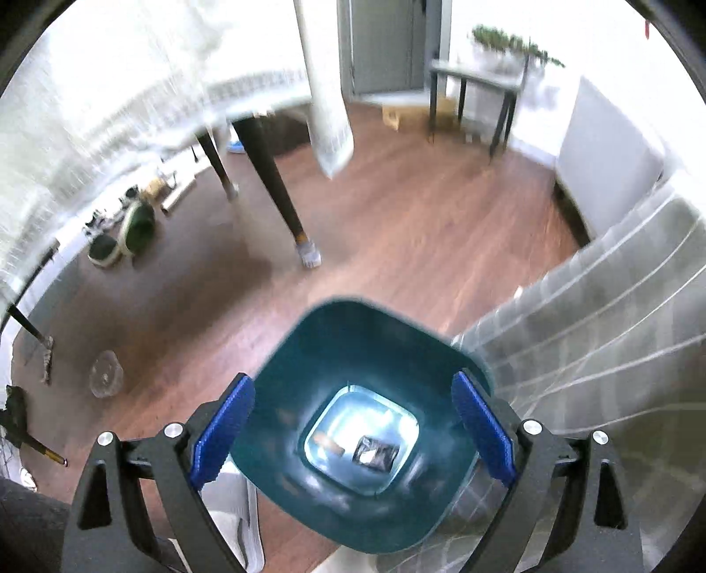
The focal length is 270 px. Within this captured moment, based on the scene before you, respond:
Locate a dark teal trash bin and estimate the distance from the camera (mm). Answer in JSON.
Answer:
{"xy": [353, 353], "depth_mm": 414}

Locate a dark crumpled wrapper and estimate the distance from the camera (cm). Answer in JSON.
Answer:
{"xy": [375, 454], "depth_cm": 41.8}

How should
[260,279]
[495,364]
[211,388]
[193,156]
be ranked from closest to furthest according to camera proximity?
[495,364]
[211,388]
[260,279]
[193,156]

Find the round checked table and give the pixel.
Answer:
(618, 353)

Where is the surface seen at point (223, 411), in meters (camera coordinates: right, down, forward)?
(-0.046, 0.040, 0.082)

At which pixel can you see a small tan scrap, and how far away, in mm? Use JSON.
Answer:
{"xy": [329, 444], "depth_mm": 445}

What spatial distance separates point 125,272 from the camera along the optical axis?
74.8 centimetres

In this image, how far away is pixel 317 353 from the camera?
1.194 ft

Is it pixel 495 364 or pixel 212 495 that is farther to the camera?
pixel 212 495

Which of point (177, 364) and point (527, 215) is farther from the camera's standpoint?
point (527, 215)

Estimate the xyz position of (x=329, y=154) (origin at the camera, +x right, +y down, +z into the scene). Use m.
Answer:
(-0.038, -0.239, 0.408)

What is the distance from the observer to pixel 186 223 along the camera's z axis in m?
0.870

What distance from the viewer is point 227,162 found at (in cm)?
114.9

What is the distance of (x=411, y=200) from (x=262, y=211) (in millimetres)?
513

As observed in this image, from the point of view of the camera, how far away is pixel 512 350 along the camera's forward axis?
252 millimetres

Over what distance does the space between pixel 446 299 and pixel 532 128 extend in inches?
50.97

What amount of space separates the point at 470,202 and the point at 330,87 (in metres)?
0.709

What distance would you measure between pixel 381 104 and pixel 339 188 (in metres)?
1.272

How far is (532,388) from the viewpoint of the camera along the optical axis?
0.198m

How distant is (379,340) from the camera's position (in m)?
0.346

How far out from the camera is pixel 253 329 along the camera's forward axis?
23.83 inches
